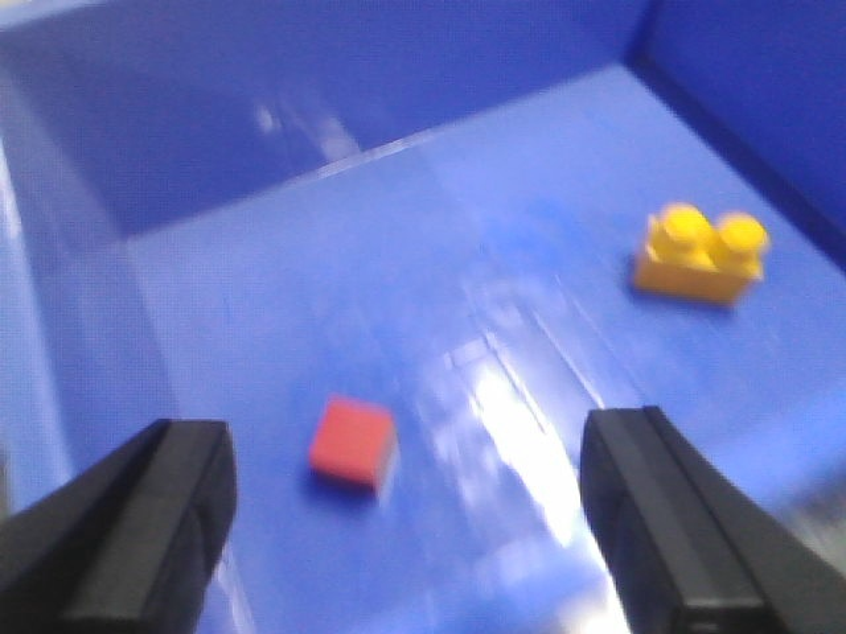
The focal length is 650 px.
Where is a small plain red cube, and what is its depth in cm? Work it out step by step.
Position in the image: (354, 443)
Edge pixels: (342, 482), (365, 402)
Size in the image = sqrt((365 - 342)**2 + (482 - 402)**2) = 83 px
Physical size ~ 4.1 cm
Depth = focal length * physical size / size in the image = 650 * 4.1 / 83 = 32.1 cm
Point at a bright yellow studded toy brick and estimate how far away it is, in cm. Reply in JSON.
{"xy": [699, 255], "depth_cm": 37.1}
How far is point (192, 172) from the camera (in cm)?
41.1
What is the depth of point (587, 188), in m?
0.446
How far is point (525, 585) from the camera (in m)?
0.178
